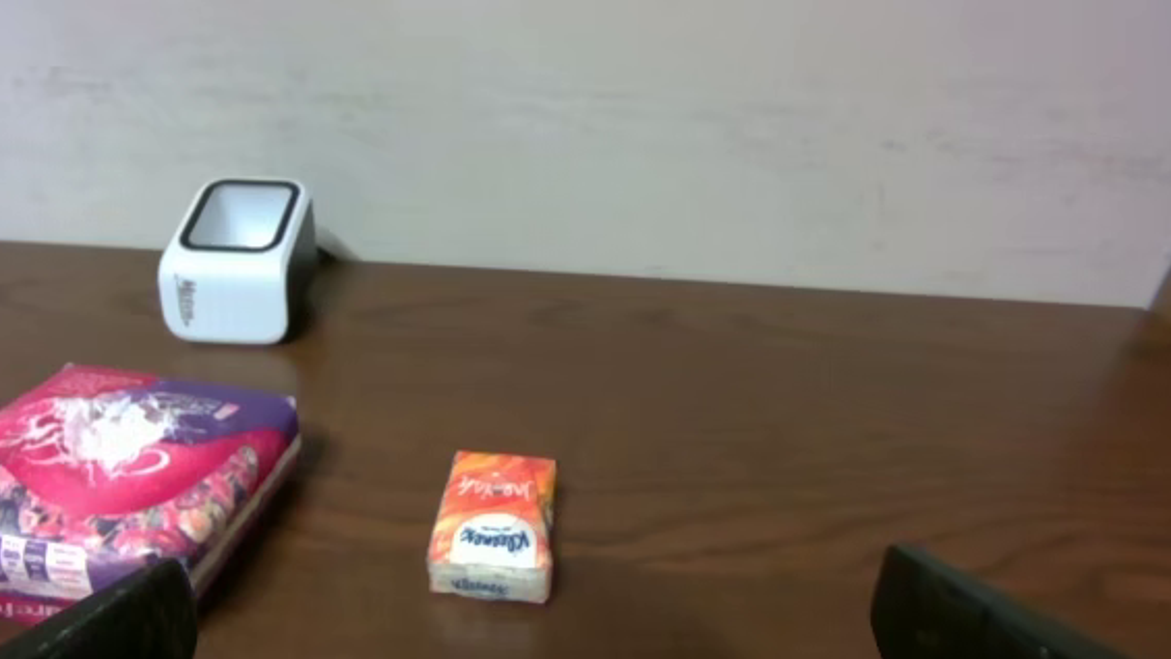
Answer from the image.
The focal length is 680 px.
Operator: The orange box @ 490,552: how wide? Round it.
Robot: Approx. 2 inches.
